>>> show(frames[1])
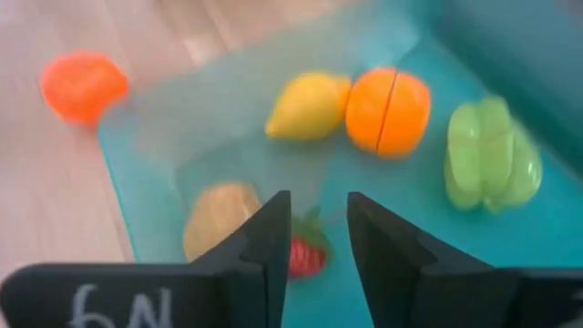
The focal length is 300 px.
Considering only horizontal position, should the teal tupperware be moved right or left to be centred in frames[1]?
Left
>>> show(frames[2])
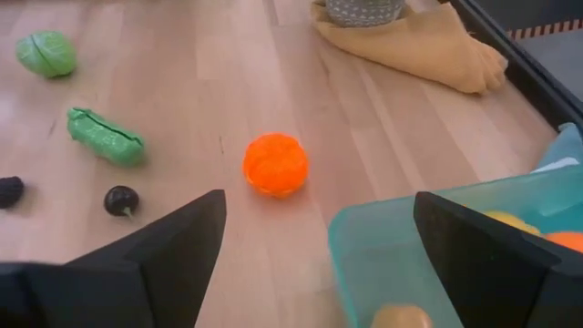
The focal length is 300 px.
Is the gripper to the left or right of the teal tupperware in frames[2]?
Left
